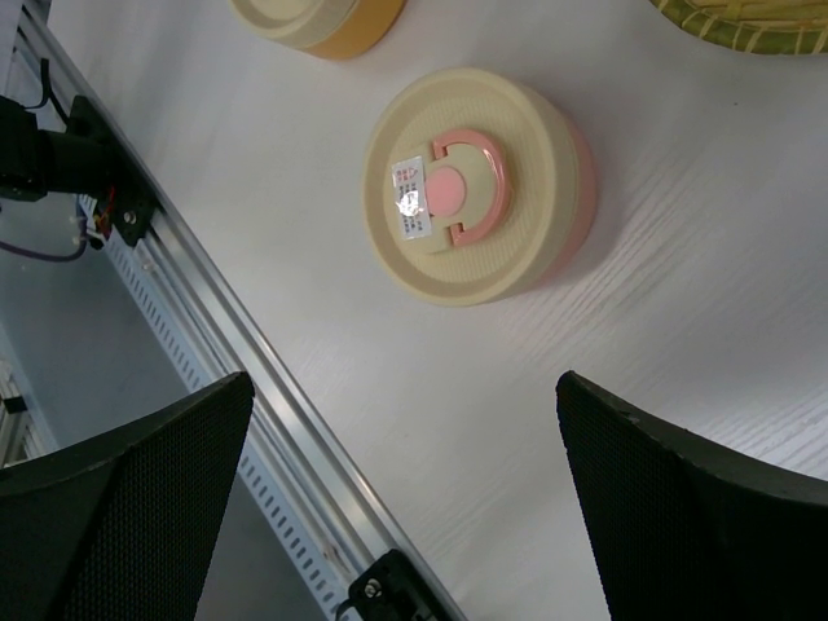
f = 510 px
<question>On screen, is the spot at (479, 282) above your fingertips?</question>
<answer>yes</answer>
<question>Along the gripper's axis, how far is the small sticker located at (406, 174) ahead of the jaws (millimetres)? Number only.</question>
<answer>144</answer>
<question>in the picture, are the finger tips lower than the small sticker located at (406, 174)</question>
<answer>yes</answer>
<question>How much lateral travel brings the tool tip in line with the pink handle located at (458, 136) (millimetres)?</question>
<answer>right 26</answer>
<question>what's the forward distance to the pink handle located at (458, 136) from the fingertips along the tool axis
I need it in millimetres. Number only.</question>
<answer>141</answer>
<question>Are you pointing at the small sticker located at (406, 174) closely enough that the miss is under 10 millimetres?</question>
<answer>no</answer>
